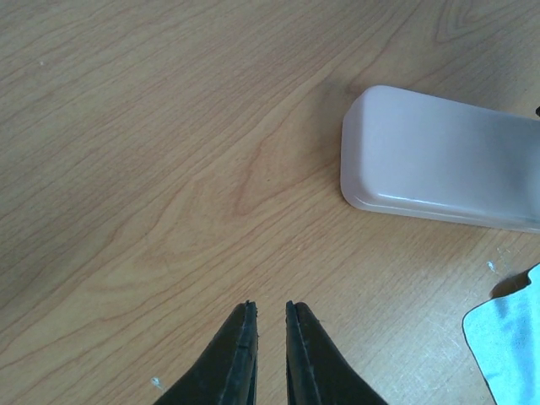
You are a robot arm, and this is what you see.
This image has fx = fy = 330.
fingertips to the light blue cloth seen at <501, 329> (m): 0.19
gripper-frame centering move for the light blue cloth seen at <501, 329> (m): right by 0.15 and down by 0.09
